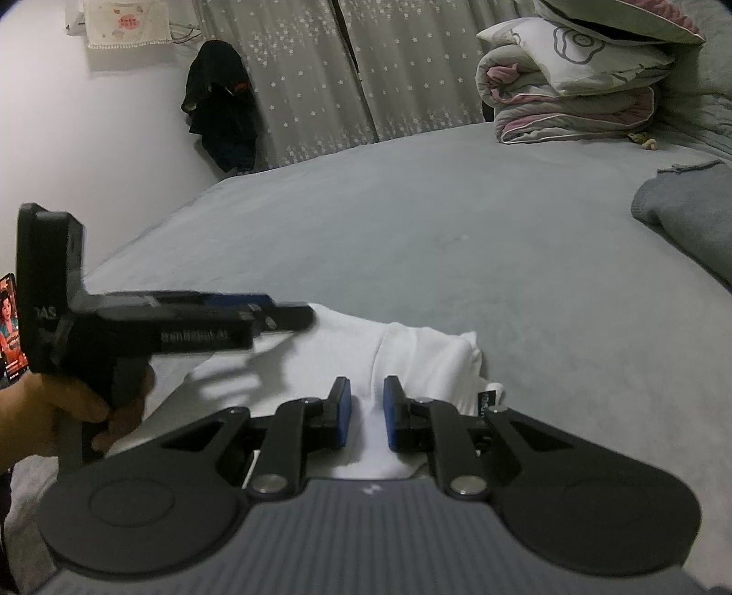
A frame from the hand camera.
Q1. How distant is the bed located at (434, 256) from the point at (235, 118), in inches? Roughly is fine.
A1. ~94 inches

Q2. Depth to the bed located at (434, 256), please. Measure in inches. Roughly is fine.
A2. ~12 inches

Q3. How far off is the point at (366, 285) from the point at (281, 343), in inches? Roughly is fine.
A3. ~5 inches

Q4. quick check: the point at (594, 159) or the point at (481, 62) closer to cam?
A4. the point at (594, 159)

